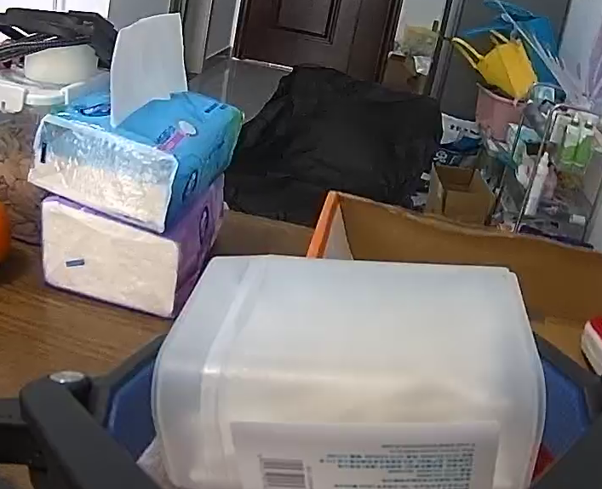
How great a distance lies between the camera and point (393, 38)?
4.409m

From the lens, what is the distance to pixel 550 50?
7.507 feet

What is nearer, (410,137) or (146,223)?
(146,223)

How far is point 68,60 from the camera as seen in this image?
0.425 metres

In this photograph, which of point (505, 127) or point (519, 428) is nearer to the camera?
point (519, 428)

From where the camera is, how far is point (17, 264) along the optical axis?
43.4 centimetres

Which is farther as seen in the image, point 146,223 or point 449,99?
point 449,99

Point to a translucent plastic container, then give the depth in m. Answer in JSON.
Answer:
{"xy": [352, 351], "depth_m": 0.116}

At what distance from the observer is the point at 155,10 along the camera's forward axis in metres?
3.046

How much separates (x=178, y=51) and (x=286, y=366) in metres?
0.384

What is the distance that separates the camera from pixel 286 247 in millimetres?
538

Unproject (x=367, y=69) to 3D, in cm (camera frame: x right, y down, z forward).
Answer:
(48.0, -127.9, 453.8)

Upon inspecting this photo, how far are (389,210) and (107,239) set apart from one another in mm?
206

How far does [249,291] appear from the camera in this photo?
0.132 m

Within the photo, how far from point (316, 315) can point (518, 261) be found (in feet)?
1.261

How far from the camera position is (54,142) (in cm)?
37.6

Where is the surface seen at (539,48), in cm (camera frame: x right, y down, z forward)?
(85.8, -69.9, 211.3)

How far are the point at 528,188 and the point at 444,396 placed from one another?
1995 millimetres
